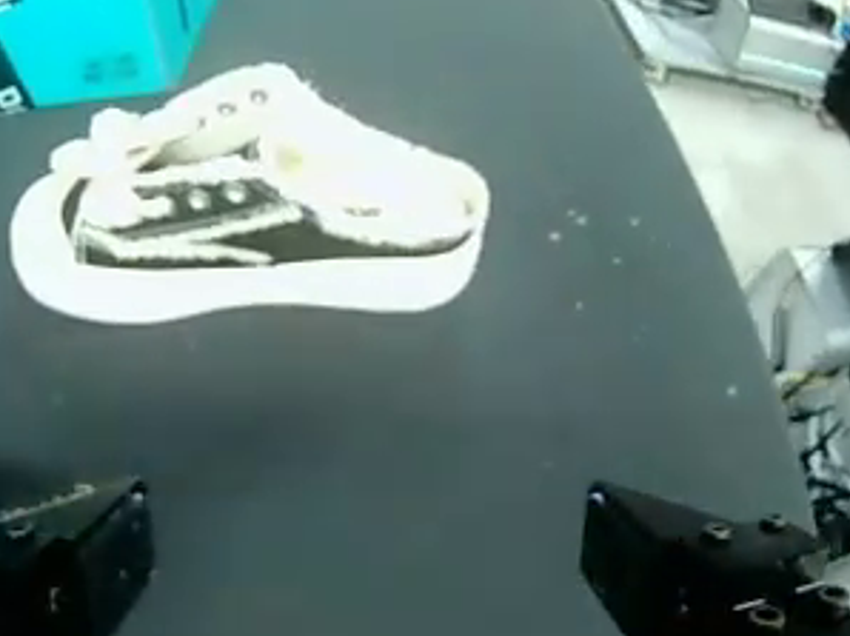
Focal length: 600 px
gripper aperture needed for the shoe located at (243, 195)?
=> about 11.9 centimeters
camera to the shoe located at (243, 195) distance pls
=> about 24.8 centimeters
